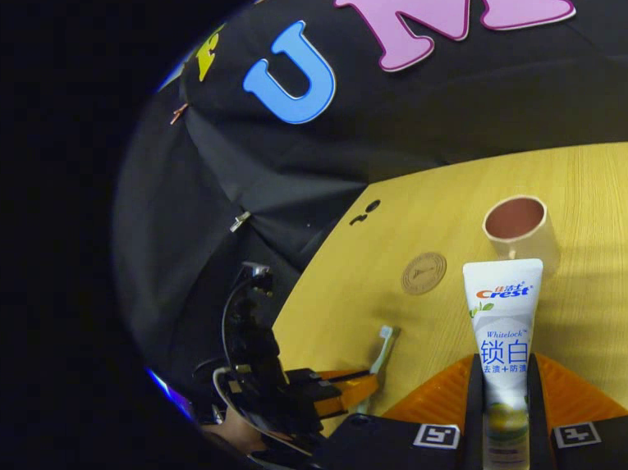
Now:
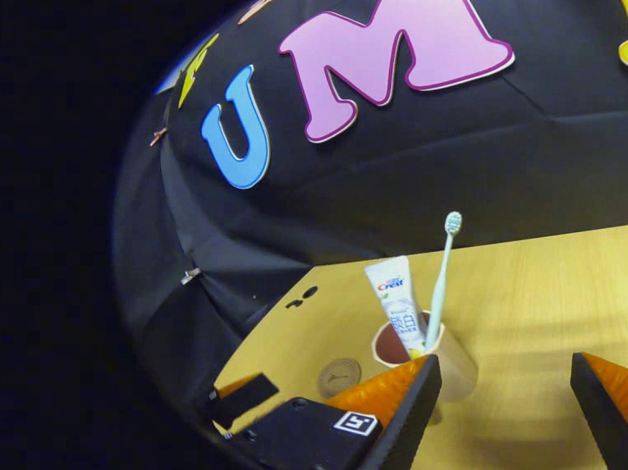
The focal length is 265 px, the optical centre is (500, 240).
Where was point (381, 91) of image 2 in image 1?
[457, 29]
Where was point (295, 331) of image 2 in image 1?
[364, 244]
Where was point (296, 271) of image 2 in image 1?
[352, 191]
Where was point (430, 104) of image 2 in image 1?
[503, 40]
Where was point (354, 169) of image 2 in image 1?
[428, 90]
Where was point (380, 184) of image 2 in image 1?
[453, 102]
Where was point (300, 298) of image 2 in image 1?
[363, 213]
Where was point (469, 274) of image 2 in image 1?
[532, 173]
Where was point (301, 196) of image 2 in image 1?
[368, 119]
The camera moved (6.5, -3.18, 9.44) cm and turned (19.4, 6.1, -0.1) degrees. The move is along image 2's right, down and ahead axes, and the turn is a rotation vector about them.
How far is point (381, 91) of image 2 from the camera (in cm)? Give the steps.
Match in image 1: (457, 29)
Lens distortion: too large to triangulate
Depth by eye ≈ 29.3 cm
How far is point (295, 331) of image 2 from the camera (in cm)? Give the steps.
Match in image 1: (364, 244)
Lens distortion: too large to triangulate
Depth by eye ≈ 40.8 cm
